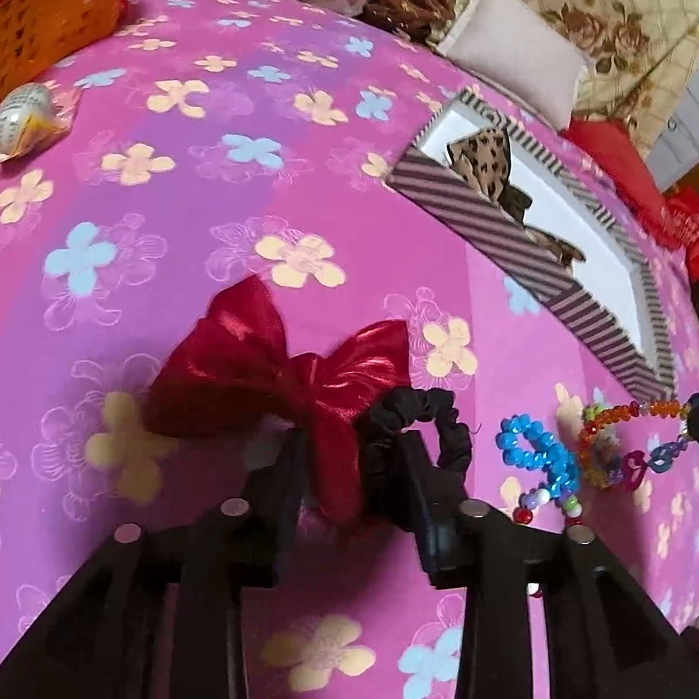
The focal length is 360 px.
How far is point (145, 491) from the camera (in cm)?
10.8
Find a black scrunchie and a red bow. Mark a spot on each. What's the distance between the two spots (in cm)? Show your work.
Black scrunchie: at (403, 407), depth ≈ 13.1 cm
Red bow: at (231, 372), depth ≈ 11.3 cm
Gap in the image plane ≈ 6.0 cm
Depth gap = 13.1 - 11.3 = 1.8 cm
Total distance = √(gap in the image plane² + depth gap²) = √(6.0² + 1.8²) = 6.3 cm
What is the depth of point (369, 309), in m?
0.176
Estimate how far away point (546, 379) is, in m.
0.212
